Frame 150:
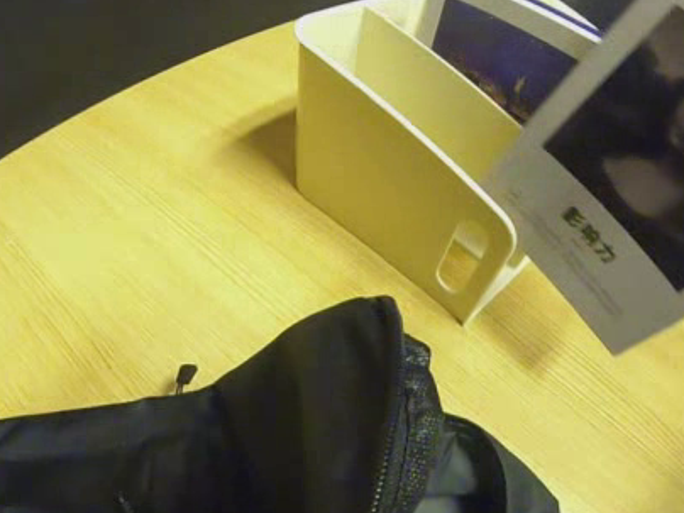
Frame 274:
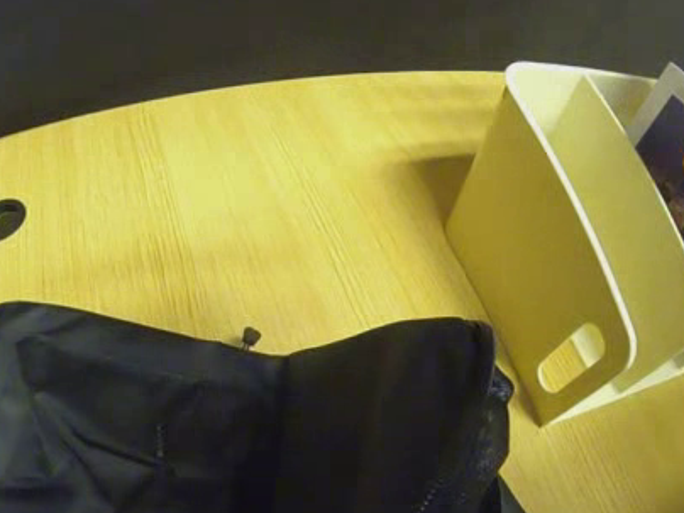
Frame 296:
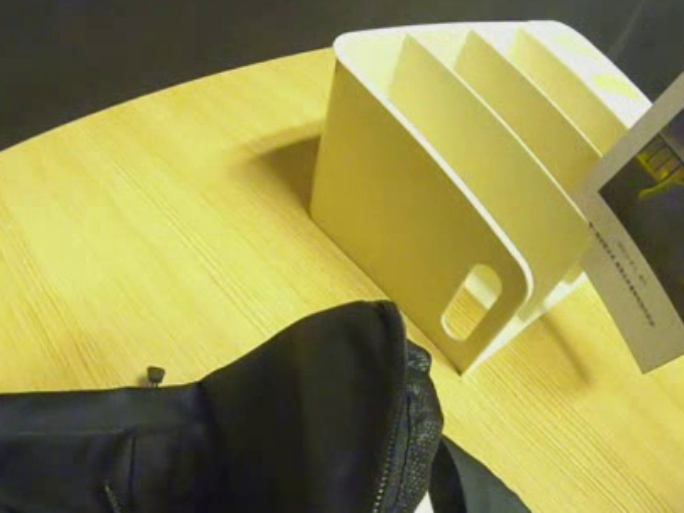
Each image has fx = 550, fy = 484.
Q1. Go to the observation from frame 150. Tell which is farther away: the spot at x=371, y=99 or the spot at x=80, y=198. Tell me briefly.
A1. My answer is the spot at x=80, y=198.

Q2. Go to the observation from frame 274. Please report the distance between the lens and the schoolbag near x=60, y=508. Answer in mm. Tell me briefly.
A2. I'd estimate 256 millimetres.

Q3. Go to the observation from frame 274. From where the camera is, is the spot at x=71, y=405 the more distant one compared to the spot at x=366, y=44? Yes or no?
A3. no

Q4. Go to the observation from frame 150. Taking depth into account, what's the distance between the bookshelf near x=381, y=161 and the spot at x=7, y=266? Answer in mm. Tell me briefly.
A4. Just about 336 millimetres.

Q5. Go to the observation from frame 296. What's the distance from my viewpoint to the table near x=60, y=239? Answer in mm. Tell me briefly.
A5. 428 millimetres, roughly.

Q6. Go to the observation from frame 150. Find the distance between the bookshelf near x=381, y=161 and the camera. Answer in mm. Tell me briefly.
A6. 390 millimetres or so.

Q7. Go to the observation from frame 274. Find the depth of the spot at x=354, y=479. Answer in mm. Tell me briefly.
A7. About 132 millimetres.

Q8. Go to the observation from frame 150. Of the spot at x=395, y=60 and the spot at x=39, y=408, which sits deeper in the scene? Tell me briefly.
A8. The farther one is the spot at x=395, y=60.

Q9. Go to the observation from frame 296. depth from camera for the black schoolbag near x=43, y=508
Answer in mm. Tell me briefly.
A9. 246 millimetres, roughly.

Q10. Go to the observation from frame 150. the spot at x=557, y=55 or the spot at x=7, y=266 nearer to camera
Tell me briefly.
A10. The spot at x=557, y=55 is closest.

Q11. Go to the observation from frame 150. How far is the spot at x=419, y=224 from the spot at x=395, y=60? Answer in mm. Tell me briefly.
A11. 160 millimetres or so.

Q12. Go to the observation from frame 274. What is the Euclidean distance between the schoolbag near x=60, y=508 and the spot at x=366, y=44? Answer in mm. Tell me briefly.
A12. Straight line: 577 millimetres.

